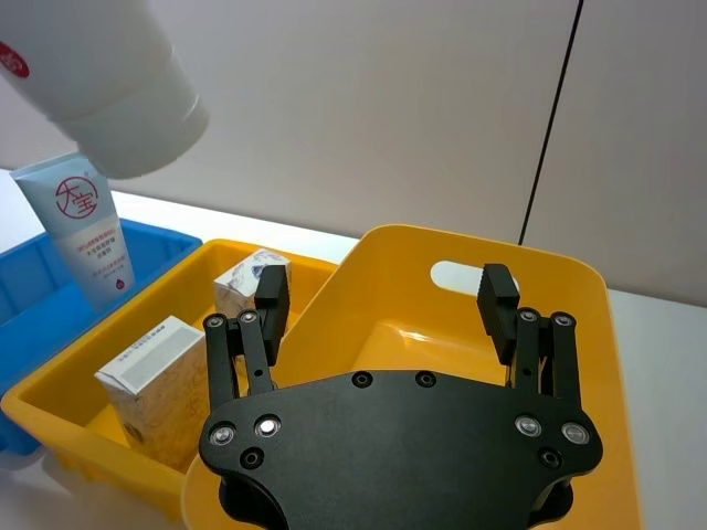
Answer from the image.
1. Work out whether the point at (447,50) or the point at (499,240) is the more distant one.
the point at (499,240)
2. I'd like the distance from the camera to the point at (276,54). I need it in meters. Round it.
approximately 0.51 meters
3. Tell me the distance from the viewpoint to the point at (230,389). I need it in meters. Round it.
approximately 0.14 meters
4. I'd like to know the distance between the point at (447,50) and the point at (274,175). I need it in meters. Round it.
approximately 0.27 meters
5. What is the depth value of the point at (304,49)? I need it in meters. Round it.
approximately 0.49 meters
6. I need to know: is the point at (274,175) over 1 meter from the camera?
no
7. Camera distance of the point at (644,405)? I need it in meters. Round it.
approximately 0.39 meters
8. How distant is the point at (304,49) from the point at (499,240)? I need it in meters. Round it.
approximately 0.32 meters
